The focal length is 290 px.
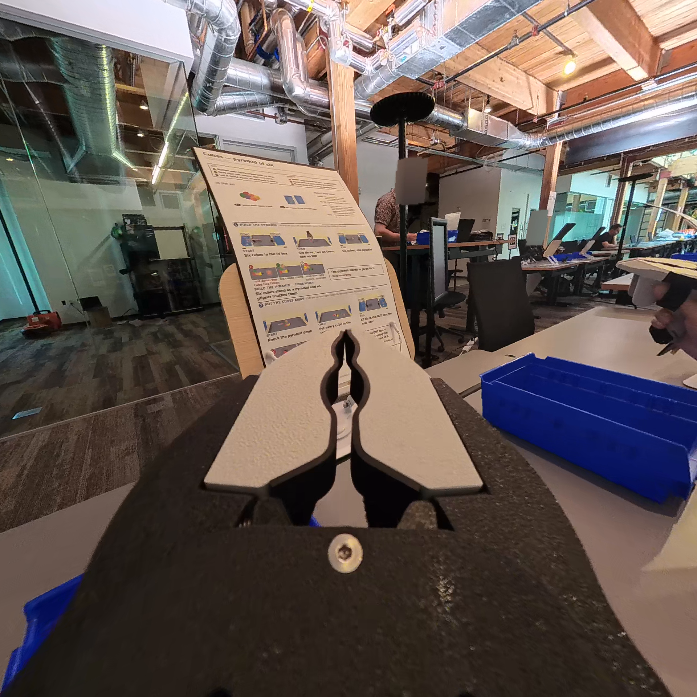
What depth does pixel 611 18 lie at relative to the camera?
300.3 cm

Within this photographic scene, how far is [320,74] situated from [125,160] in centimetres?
382.4

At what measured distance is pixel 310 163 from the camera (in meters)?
4.486

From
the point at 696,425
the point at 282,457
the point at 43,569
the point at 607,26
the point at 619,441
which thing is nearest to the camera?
the point at 282,457

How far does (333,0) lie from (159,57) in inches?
55.34

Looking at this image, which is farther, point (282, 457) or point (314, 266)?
point (314, 266)

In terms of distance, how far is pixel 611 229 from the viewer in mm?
4983

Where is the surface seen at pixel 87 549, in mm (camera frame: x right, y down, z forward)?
(-334, 257, 374)

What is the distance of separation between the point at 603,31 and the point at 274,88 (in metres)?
3.431

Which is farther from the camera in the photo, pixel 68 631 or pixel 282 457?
pixel 282 457

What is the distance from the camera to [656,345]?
1.050m

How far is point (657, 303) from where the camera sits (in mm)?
415

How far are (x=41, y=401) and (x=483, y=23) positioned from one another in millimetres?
4656

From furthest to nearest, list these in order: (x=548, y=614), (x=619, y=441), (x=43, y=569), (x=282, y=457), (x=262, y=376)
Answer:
(x=619, y=441), (x=43, y=569), (x=262, y=376), (x=282, y=457), (x=548, y=614)

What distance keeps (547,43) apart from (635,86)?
167.3cm

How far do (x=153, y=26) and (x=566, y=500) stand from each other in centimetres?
317.4

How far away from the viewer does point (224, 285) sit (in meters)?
0.405

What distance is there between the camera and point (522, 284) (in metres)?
1.541

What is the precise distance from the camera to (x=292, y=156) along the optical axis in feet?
12.867

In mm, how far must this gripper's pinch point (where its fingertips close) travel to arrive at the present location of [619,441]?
490

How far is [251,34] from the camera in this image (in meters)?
2.861

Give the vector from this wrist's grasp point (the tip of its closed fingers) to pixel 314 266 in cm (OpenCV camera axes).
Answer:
(-5.6, -12.9, 34.3)

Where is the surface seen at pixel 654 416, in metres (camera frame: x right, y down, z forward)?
(0.542, 0.120, 0.518)

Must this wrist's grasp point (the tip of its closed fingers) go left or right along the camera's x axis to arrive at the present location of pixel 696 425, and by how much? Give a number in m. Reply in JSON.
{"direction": "right", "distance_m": 0.567}

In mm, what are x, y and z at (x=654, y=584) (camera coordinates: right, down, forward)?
(322, 248, 307)

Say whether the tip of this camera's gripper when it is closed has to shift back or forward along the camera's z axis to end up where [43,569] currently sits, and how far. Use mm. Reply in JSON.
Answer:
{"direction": "forward", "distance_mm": 208}
